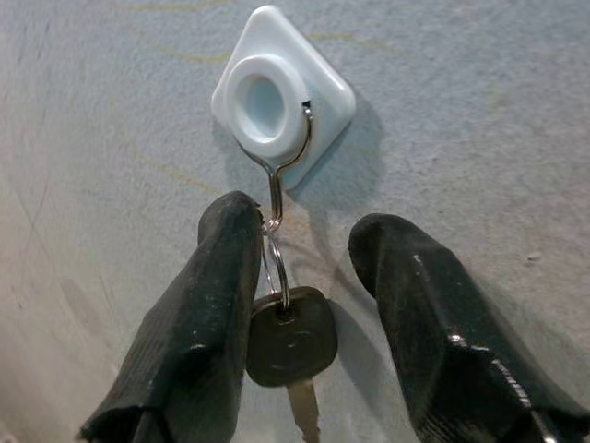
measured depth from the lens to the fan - not in view
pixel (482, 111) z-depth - 8 cm
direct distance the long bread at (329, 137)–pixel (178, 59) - not in this picture
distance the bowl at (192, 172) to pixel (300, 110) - no bowl in view
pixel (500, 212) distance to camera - 9 cm
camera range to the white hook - 11 cm
